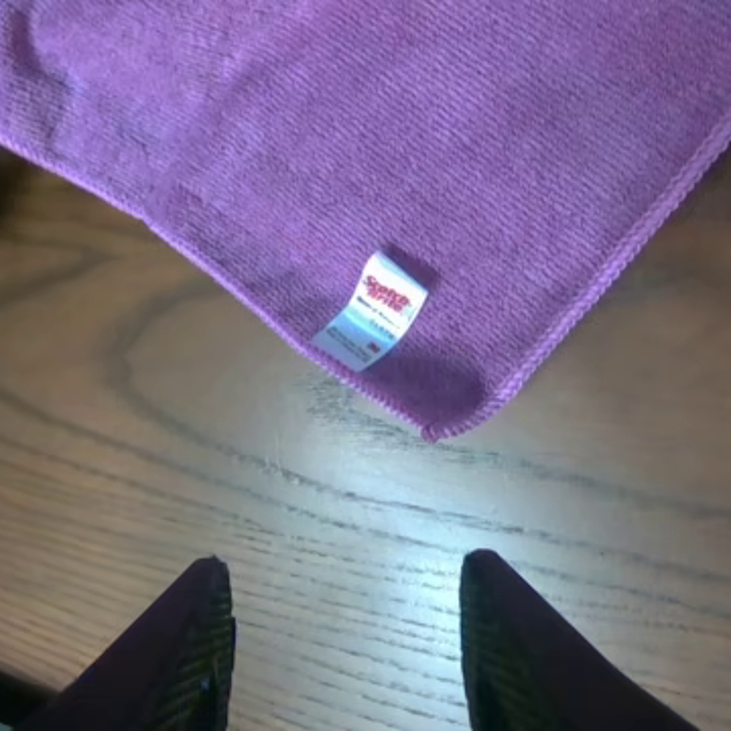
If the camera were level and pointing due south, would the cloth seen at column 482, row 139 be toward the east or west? west
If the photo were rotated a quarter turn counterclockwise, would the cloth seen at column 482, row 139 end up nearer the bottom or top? top
